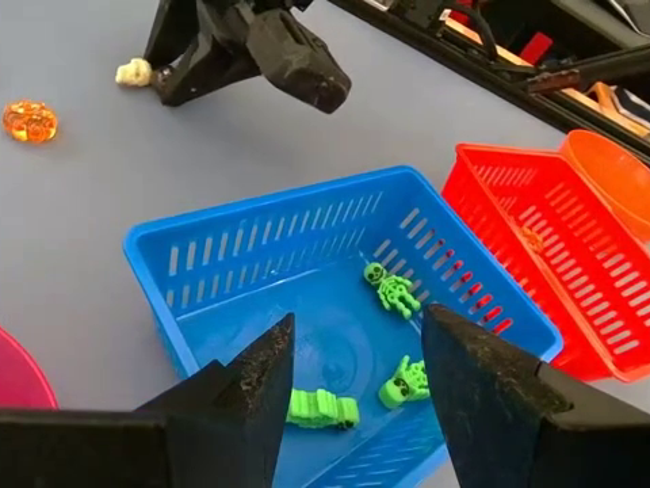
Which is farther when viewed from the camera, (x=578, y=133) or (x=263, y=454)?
(x=578, y=133)

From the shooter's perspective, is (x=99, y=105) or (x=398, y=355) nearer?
(x=398, y=355)

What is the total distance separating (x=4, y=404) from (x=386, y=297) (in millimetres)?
167

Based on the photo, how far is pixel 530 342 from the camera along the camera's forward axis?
0.199 meters

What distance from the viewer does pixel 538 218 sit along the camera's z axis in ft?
1.091

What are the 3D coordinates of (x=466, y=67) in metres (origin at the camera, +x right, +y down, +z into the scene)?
(0.156, -0.195, 0.490)

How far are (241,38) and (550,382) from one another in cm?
20.2

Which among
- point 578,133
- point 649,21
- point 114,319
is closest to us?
point 114,319

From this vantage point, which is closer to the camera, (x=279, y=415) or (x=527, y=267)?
(x=279, y=415)

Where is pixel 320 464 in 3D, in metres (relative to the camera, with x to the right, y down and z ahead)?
(-0.002, 0.088, 0.174)

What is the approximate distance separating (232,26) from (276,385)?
0.628ft

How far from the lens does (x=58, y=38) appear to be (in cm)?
27.0

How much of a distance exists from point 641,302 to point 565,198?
0.084 metres

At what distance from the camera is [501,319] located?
20.8 cm

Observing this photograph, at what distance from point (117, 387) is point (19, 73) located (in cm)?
19.2

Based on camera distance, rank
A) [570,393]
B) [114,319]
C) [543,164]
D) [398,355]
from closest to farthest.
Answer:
1. [570,393]
2. [114,319]
3. [398,355]
4. [543,164]

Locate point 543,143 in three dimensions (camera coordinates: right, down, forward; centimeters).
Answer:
(22.8, -10.6, 46.7)

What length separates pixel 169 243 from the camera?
15.4cm

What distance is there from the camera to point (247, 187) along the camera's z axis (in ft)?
0.839

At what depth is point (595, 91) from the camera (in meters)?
0.619

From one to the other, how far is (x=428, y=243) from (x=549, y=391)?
16.6 centimetres

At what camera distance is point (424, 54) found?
48.3 cm

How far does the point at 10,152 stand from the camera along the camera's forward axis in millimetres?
206
